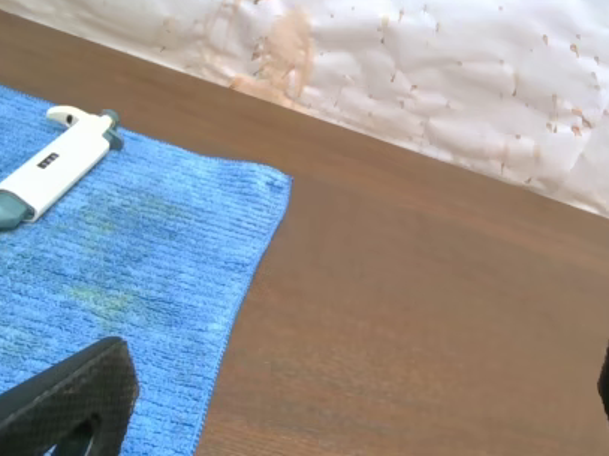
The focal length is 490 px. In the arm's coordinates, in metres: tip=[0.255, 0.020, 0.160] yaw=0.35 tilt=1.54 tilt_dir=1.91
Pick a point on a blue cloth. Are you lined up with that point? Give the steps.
Blue cloth: at (132, 263)
Where the gripper would land if lowered straight down: below the image
Gap right in the image ≈ -0.112 m
Gap up in the image ≈ 0.179 m
Image right, in the arm's axes = (cos(yaw), sin(yaw)) = (cos(0.35), sin(0.35)) = (0.939, 0.343)
Image up, in the arm's axes = (-sin(yaw), cos(yaw)) = (-0.343, 0.939)
Move = gap right × image right + gap up × image up = -0.112 × (0.939, 0.343) + 0.179 × (-0.343, 0.939) = (-0.167, 0.130) m
Goal = tip + move = (0.255, 0.020) + (-0.167, 0.130) = (0.088, 0.150) m
Distance to move = √((-0.167)² + 0.130²) = 0.212 m
Lined up (within 0.02 m)? 0.212 ≥ 0.02, so no
